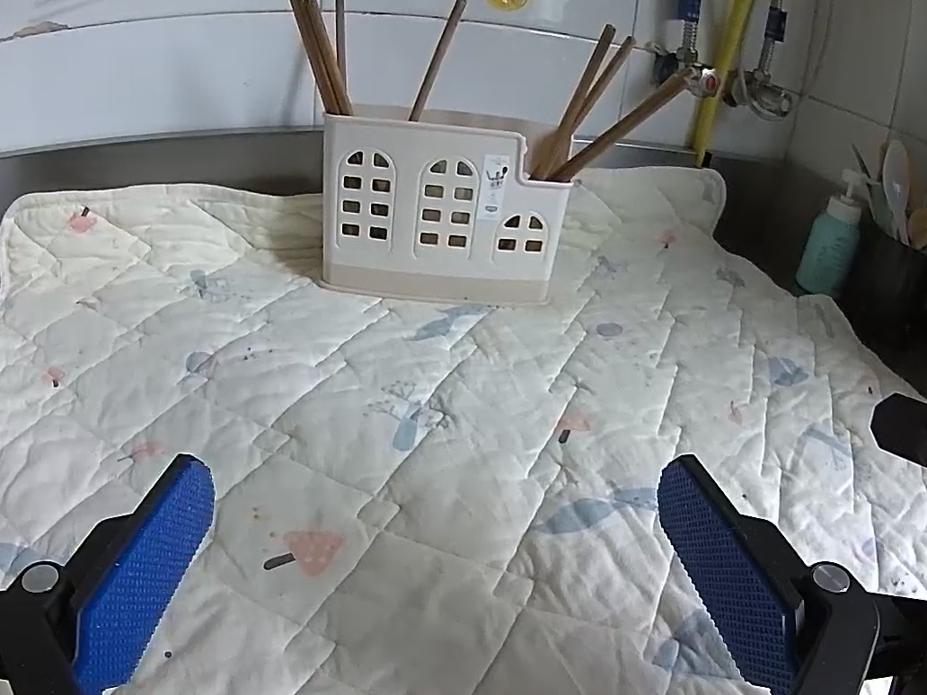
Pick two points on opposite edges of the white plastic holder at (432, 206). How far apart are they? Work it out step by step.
Physical size ≈ 18.6 cm
Opposite edges: (325, 196), (563, 216)
Apparent size = √((563 - 325)² + (216 - 196)²) = 239 px
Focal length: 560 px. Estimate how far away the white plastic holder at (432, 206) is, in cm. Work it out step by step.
Depth = focal length × physical size / apparent size = 560 × 18.6 / 239 = 43.6 cm
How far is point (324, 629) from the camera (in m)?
0.20
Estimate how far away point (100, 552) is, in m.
0.07
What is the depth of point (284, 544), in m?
0.23
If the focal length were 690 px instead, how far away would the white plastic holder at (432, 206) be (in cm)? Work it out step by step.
Depth = focal length × physical size / apparent size = 690 × 18.6 / 239 = 53.7 cm
